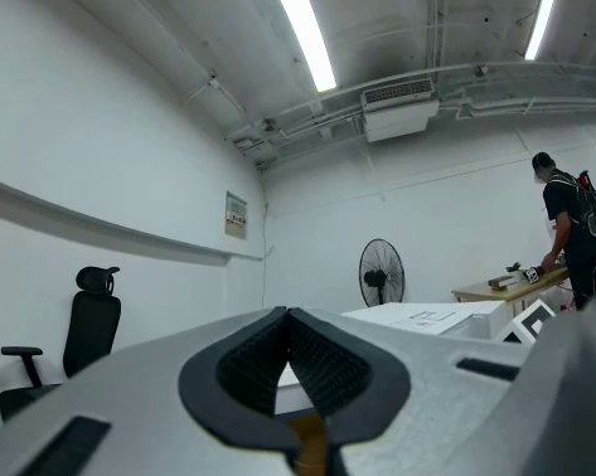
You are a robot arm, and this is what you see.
pixel [228, 199] z distance from camera: 2.2 m
range pixel [229, 222] to pixel [388, 170]: 2.3 m
pixel [184, 146] distance to camera: 1.6 m
estimated depth of pixel [324, 242]: 2.6 m
